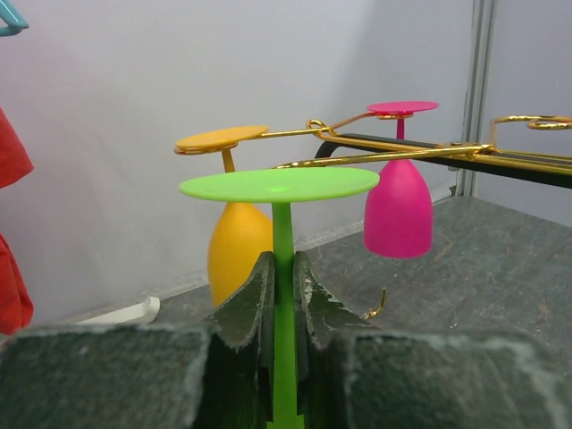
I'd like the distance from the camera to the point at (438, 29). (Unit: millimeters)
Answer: Maybe 683 millimeters.
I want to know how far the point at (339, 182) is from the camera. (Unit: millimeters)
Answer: Close to 127 millimeters.
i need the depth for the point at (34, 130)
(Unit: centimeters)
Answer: Depth: 43.0 centimeters.
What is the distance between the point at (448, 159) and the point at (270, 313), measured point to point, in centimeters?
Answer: It comes to 15.9 centimeters.
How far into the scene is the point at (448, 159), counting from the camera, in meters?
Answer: 0.204 meters, roughly.
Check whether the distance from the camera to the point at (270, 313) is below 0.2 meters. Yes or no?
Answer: yes
